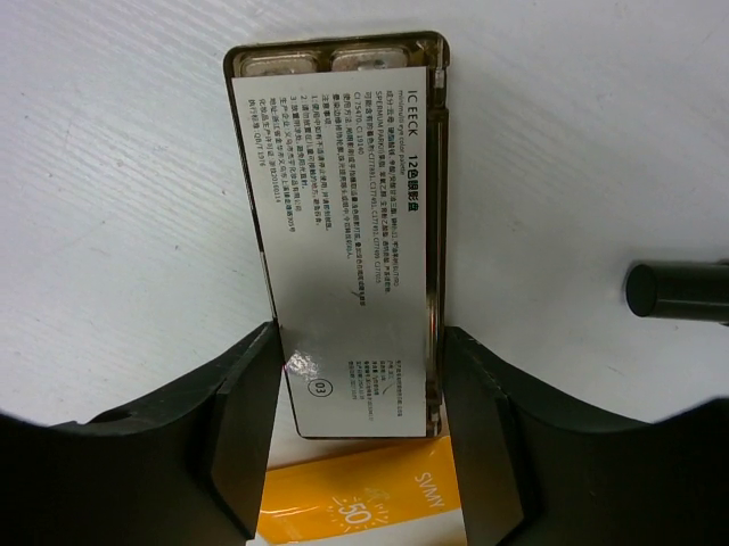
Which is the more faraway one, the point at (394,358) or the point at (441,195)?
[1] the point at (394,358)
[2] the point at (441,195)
1
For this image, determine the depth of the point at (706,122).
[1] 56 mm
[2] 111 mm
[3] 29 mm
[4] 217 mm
2
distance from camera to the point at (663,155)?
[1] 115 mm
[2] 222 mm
1
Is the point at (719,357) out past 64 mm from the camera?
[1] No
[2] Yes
2
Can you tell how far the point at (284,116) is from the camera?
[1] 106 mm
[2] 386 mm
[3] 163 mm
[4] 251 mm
1
